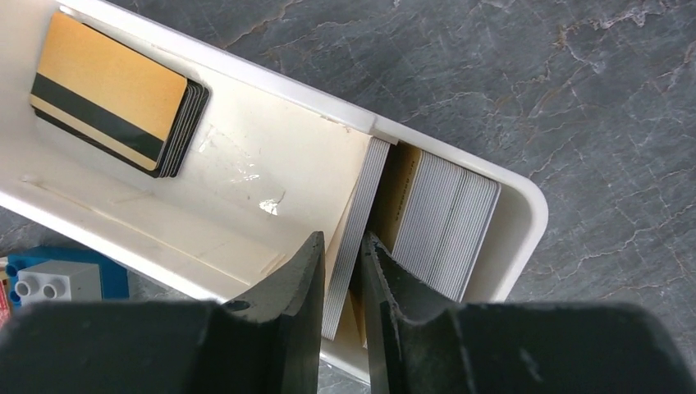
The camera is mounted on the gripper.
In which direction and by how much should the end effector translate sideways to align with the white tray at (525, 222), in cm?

Right by 6.5 centimeters

